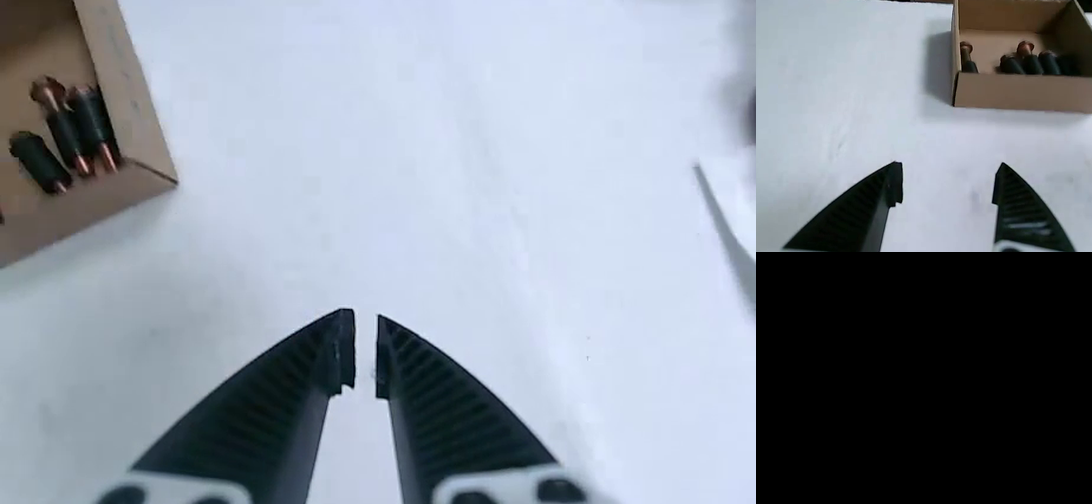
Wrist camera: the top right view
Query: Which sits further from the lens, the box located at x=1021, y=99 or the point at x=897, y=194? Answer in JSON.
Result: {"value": "box located at x=1021, y=99"}
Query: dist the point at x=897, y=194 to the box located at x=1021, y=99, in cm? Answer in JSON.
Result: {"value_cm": 18.9}
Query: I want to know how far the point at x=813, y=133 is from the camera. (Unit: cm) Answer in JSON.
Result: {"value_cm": 25.6}
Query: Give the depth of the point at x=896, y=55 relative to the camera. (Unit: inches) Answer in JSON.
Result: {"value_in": 13.1}
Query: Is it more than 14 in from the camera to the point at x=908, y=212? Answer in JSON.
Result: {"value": false}
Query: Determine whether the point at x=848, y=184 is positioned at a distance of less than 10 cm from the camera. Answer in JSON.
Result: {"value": false}
